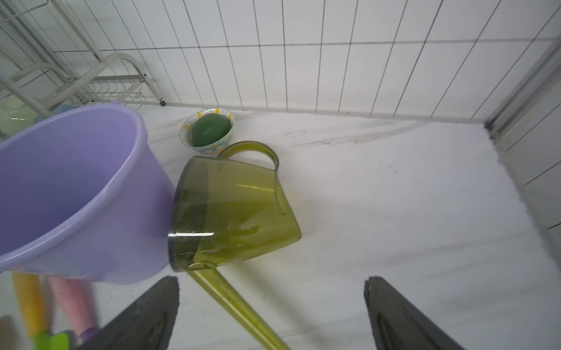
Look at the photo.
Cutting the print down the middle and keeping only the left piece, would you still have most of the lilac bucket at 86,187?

yes

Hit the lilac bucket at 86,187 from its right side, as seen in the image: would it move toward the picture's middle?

no

